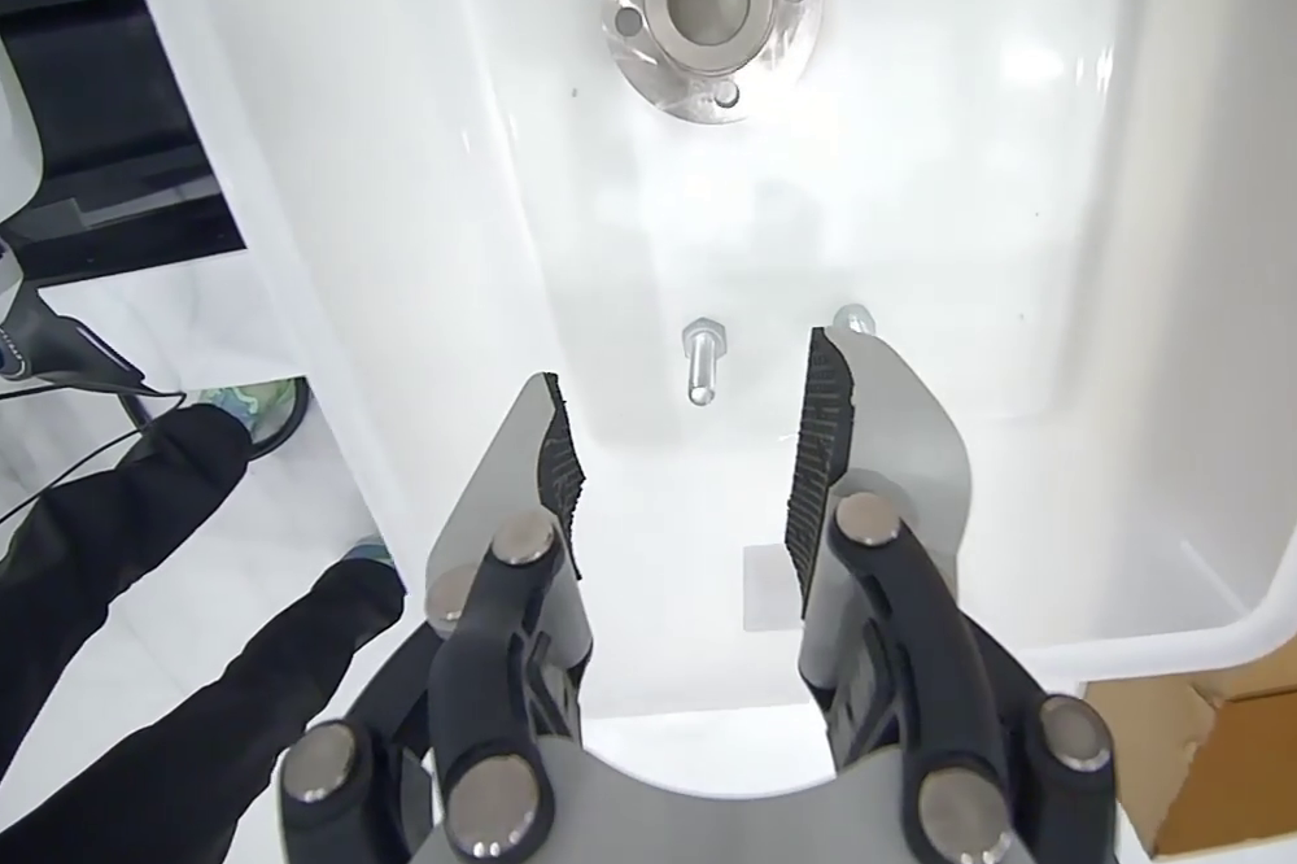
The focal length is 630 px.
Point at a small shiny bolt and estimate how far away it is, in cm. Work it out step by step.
Pixel: (701, 360)
Edge pixels: (704, 318), (704, 405)
Apparent span = 405 - 318 = 87 px
Physical span ≈ 2.8 cm
Depth = focal length × physical span / apparent span = 630 × 2.8 / 87 = 20.3 cm
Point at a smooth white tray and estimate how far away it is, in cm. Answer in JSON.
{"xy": [973, 179], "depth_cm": 18.1}
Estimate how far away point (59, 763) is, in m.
1.58
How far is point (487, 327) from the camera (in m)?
0.21
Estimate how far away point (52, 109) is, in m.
0.44
